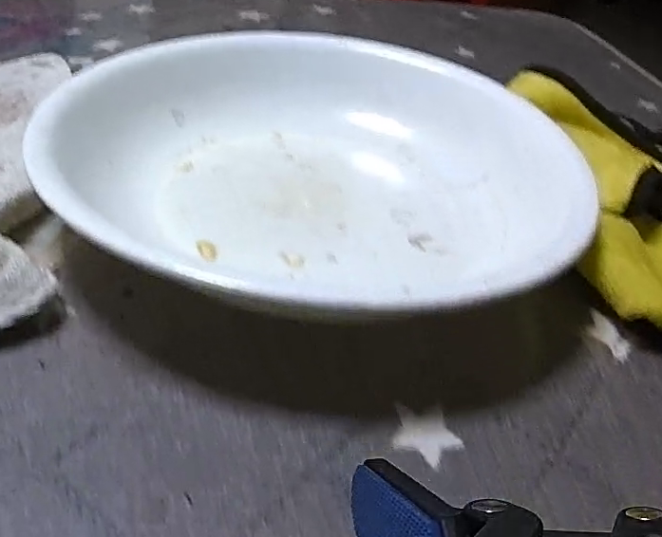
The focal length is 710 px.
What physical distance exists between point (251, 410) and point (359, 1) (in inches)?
19.42

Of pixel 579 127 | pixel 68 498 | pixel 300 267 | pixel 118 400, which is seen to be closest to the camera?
pixel 68 498

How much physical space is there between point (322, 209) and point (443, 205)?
0.183ft

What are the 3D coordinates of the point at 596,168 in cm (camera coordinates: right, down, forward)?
(13.0, -4.8, 32.4)

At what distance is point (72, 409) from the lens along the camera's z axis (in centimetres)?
19.4

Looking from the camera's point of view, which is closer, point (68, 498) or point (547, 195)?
point (68, 498)

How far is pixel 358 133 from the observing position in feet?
1.158

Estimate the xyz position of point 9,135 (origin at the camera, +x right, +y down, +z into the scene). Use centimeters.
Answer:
(-16.4, -7.2, 33.8)

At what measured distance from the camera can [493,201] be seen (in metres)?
0.306

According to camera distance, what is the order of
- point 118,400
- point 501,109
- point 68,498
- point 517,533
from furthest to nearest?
1. point 501,109
2. point 118,400
3. point 68,498
4. point 517,533

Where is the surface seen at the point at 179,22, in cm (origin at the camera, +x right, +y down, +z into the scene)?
(-10.9, -18.9, 51.1)

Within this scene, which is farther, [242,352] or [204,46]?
[204,46]

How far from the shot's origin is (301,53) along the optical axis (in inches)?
14.23

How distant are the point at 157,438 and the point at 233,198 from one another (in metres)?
0.128

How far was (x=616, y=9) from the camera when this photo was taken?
388.9cm

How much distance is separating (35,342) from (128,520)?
76 millimetres

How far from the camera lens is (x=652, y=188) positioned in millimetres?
303

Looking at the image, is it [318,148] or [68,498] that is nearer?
[68,498]

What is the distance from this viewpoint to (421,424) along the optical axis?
0.690ft

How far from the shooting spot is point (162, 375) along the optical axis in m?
0.212

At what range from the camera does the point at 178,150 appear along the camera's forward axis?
322 mm

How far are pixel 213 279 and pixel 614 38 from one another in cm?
360.9

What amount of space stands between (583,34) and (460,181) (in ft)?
1.345
